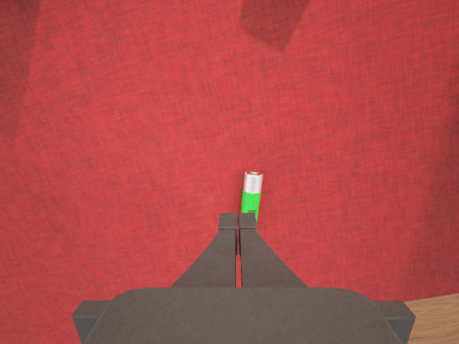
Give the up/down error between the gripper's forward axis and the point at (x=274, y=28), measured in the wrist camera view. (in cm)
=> It's 11.5 centimeters up.
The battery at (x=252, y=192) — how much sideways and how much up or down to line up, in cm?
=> It needs 1.1 centimeters right and 0.2 centimeters up.
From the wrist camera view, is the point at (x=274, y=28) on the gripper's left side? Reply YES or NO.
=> NO
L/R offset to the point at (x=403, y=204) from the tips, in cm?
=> Best guess: 13.9 centimeters right.
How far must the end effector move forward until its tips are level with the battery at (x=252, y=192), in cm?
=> 4.4 centimeters ahead.
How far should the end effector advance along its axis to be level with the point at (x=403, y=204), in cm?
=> Something like 5.8 centimeters.
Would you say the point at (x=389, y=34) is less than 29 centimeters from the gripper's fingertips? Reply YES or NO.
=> YES
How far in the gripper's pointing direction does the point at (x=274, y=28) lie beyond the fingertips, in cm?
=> Roughly 6.3 centimeters.
